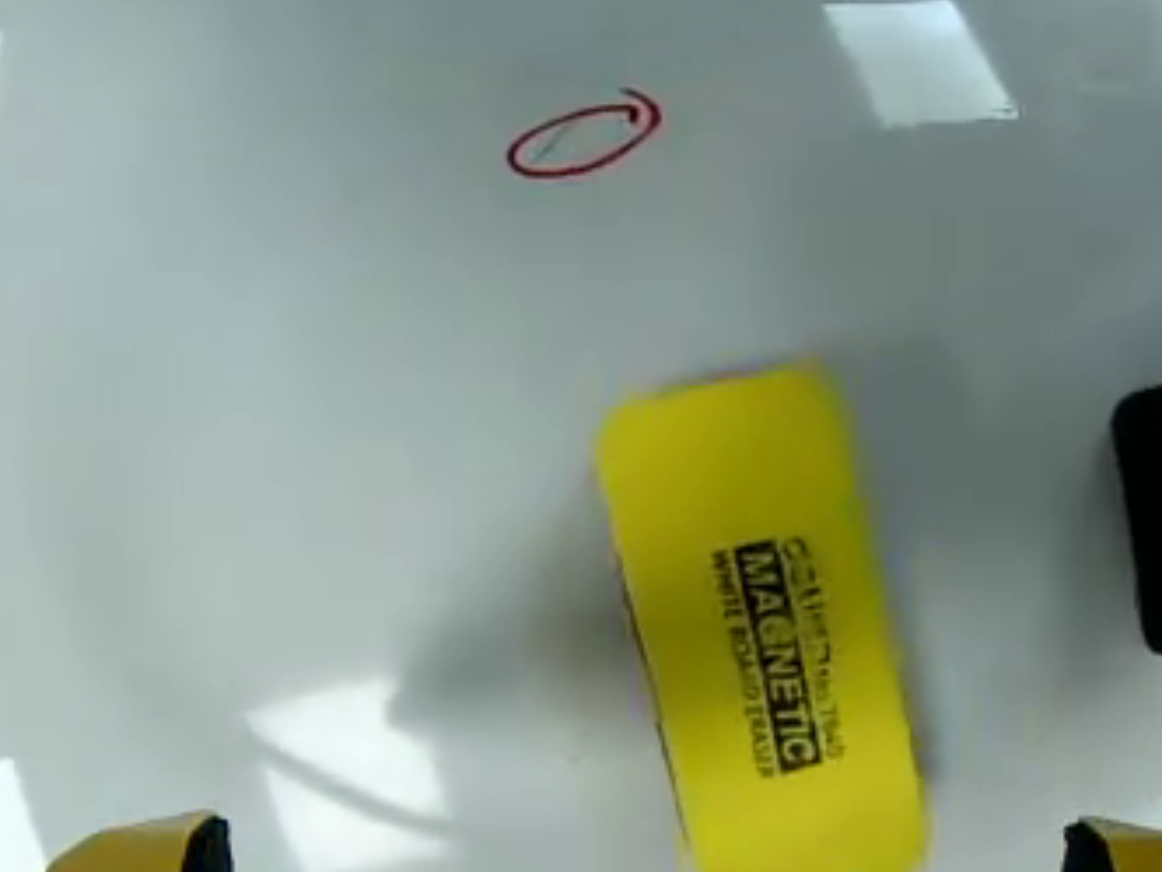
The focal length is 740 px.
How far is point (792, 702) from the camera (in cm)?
13.9
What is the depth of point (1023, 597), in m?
0.168
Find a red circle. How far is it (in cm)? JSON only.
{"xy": [642, 110], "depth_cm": 17.3}
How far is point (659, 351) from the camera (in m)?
0.169
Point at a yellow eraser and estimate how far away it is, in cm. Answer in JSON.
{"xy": [726, 478], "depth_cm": 14.1}
